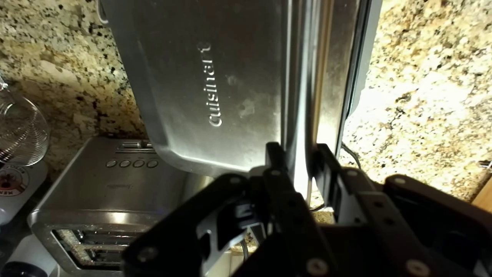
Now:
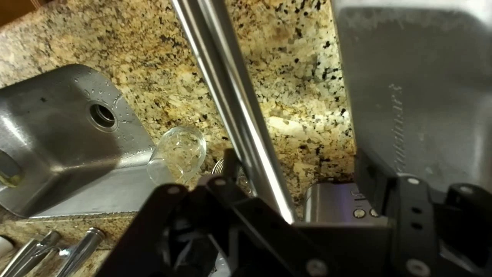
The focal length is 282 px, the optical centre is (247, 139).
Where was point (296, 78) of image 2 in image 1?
[63, 25]
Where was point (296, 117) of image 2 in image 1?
[68, 66]
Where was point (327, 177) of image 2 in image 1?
[107, 133]
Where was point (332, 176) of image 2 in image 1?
[112, 132]
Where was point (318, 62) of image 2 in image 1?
[83, 14]
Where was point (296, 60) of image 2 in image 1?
[60, 6]
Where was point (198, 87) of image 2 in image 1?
out of view
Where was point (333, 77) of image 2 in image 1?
[99, 33]
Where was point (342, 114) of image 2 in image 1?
[112, 72]
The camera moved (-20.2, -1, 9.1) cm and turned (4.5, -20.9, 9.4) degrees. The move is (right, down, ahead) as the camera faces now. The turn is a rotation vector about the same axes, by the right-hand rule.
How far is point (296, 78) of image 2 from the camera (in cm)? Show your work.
Same point in image 1: (63, 25)
Lens distortion: small
Without the rotation = (63, 25) rotated by (-4.5, 20.9, -9.4) degrees = (177, 83)
Parallax in x = 177 - 296 = -119 px
Pixels from centre = 177 - 247 = -70 px
Depth = (focal length * move right - pixels from centre * move ahead) / parallax = (282 * (-20.2) - (-70) * 9.1) / (-119) = (-5696.4 - (-637)) / (-119) = -5059.4 / (-119) = 42.5 cm
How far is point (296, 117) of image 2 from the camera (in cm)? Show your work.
Same point in image 1: (68, 66)
Lens distortion: small
Without the rotation = (68, 66) rotated by (-4.5, 20.9, -9.4) degrees = (185, 116)
Parallax in x = 185 - 296 = -111 px
Pixels from centre = 185 - 247 = -62 px
Depth = (focal length * move right - pixels from centre * move ahead) / parallax = (282 * (-20.2) - (-62) * 9.1) / (-111) = (-5696.4 - (-564.2)) / (-111) = -5132.2 / (-111) = 46.2 cm
